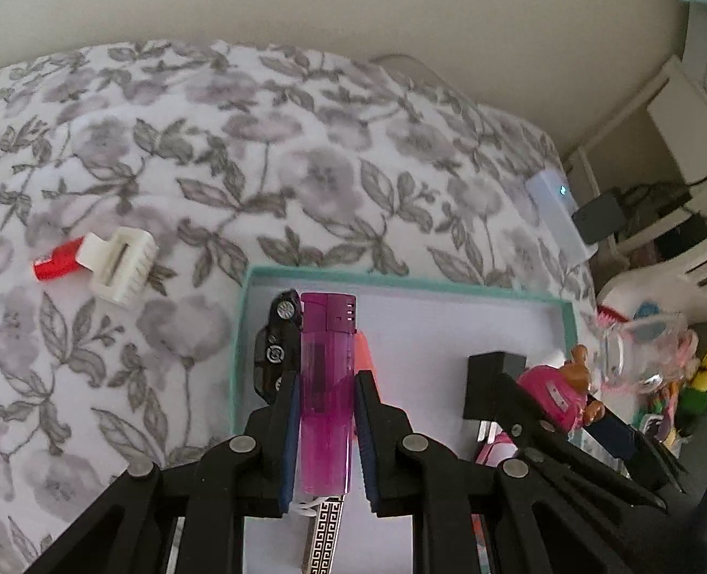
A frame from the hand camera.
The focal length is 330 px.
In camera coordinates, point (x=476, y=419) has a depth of 220 mm.
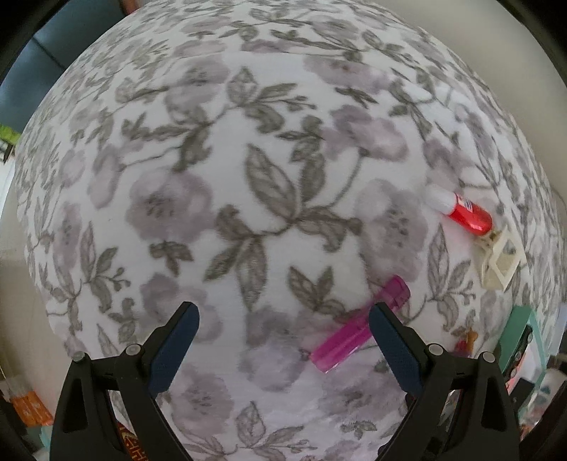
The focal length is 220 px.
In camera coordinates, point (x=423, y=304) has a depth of 136 mm.
